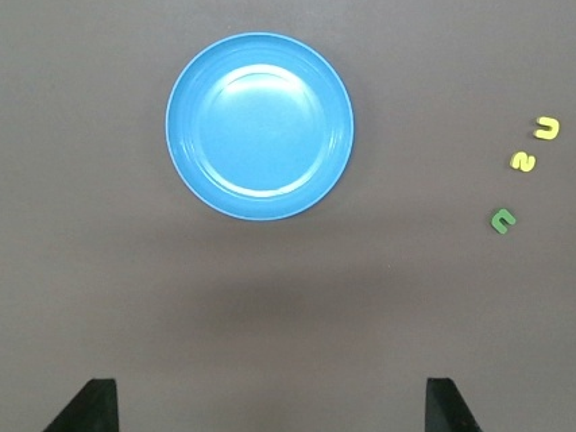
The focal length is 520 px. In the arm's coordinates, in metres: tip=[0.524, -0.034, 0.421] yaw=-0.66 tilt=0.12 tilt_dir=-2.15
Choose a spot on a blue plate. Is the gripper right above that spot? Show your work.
Blue plate: at (258, 105)
Where the gripper would land: (293, 171)
Gap right in the image ≈ -0.036 m
Gap up in the image ≈ 0.071 m
Image right, in the arm's axes = (cos(yaw), sin(yaw)) = (cos(-0.66), sin(-0.66)) = (0.790, -0.613)
Image up, in the arm's axes = (-sin(yaw), cos(yaw)) = (0.613, 0.790)
Move = gap right × image right + gap up × image up = -0.036 × (0.790, -0.613) + 0.071 × (0.613, 0.790) = (0.015, 0.078) m
Goal = tip + move = (0.524, -0.034) + (0.015, 0.078) = (0.539, 0.044) m
Distance to move = √(0.015² + 0.078²) = 0.079 m
Lined up (within 0.02 m)? 0.079 ≥ 0.02, so no
